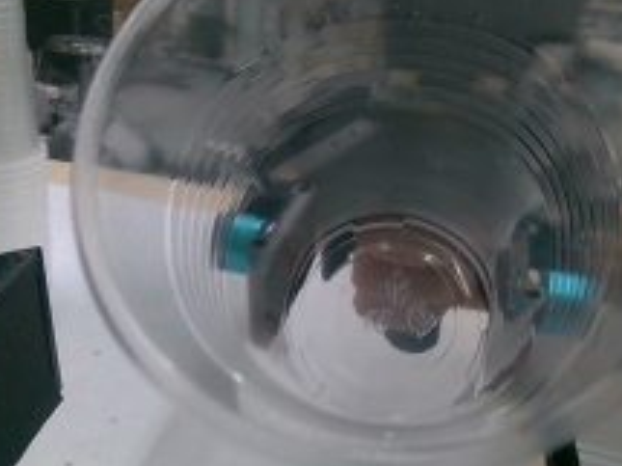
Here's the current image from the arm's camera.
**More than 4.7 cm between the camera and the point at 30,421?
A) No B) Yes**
B)

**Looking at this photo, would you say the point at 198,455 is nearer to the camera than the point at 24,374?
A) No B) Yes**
A)

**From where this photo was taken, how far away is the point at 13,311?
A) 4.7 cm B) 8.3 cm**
B)

